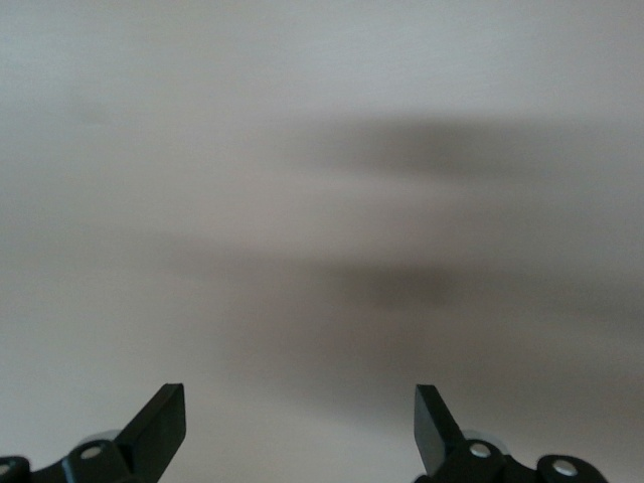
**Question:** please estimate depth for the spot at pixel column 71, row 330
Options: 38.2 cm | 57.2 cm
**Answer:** 38.2 cm

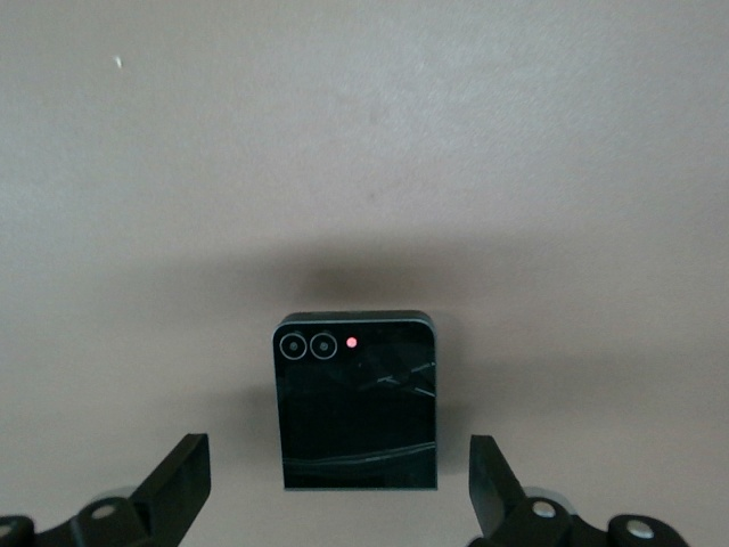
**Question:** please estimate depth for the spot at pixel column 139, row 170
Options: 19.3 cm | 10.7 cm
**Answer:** 19.3 cm

